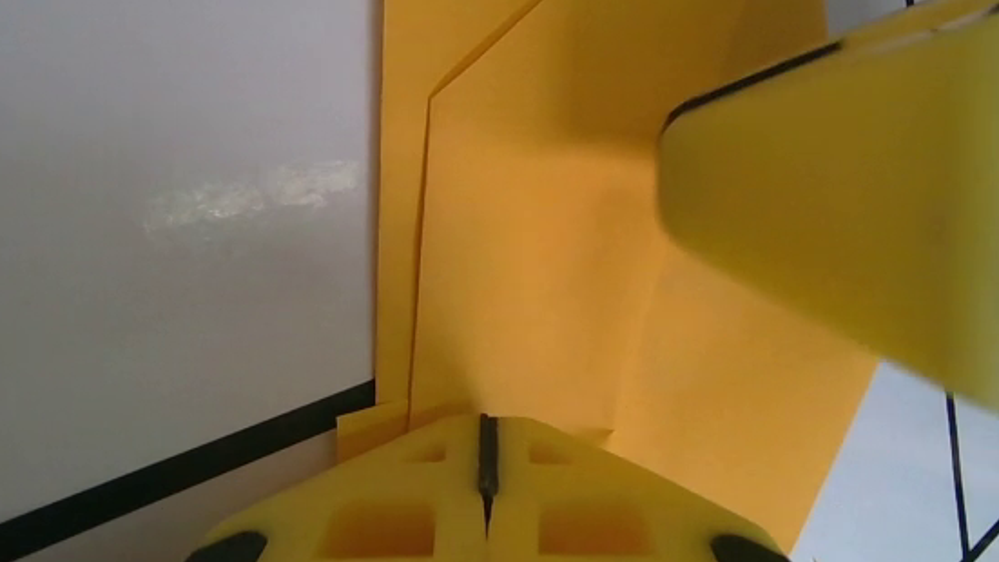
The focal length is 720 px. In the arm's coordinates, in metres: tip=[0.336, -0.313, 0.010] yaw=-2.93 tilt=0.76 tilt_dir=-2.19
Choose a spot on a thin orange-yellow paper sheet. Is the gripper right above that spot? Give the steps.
Thin orange-yellow paper sheet: pixel (562, 314)
Where the gripper would land: (473, 447)
Error right in the image: about 0.015 m
Error up in the image: about 0.017 m
Image right, in the arm's axes = (cos(yaw), sin(yaw)) = (cos(-2.93), sin(-2.93)) = (-0.978, -0.210)
Image up, in the arm's axes = (-sin(yaw), cos(yaw)) = (0.210, -0.978)
Move = error right * image right + error up * image up = 0.015 * (-0.978, -0.210) + 0.017 * (0.210, -0.978) = (-0.011, -0.020) m
New position = tip + move = (0.336, -0.313) + (-0.011, -0.020) = (0.325, -0.333) m
Length of the move = sqrt((-0.011)^2 + (-0.020)^2) = 0.023 m
Lined up (within 0.02 m)? 0.023 >= 0.02, so no
